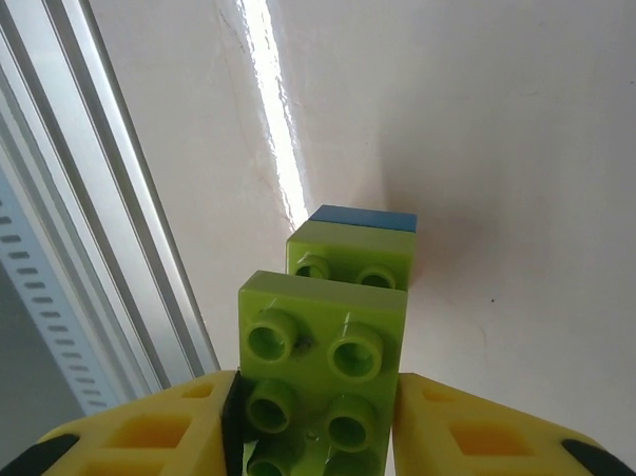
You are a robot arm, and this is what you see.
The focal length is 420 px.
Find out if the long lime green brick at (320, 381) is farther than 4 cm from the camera Yes.
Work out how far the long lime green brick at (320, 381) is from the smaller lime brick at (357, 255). 3.4 cm.
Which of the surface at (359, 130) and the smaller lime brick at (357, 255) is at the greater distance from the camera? The surface at (359, 130).
